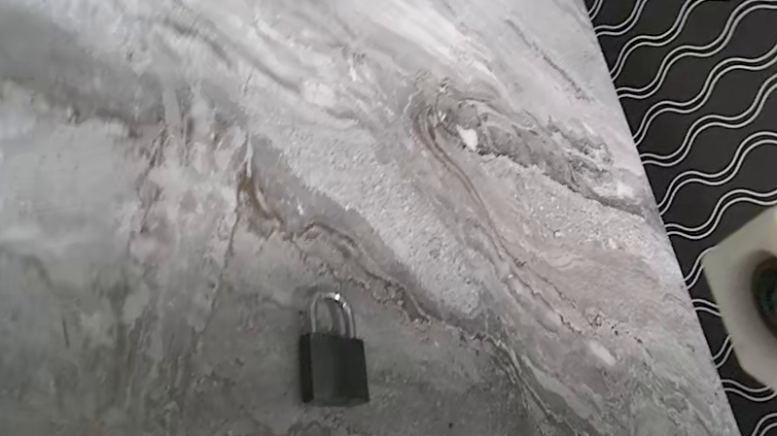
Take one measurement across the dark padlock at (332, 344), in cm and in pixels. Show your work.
Real size ≈ 5.4 cm
Edges: (330, 292), (335, 405)
Size in the image = √((335 - 330)² + (405 - 292)²) = 113 px
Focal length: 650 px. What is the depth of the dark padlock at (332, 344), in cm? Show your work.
Distance = focal length × real size / size in the image = 650 × 5.4 / 113 = 31.1 cm
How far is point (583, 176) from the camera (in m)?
0.57
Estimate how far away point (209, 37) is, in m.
0.32
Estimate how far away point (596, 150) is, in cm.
60.9
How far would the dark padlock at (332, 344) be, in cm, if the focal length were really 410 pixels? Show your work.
Distance = focal length × real size / size in the image = 410 × 5.4 / 113 = 19.6 cm
